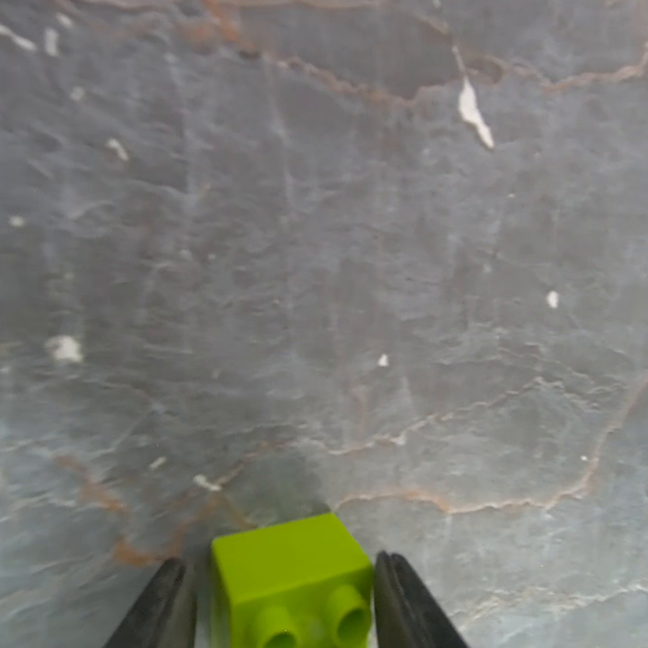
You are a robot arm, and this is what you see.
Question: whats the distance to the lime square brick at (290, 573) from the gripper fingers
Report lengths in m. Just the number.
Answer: 0.010

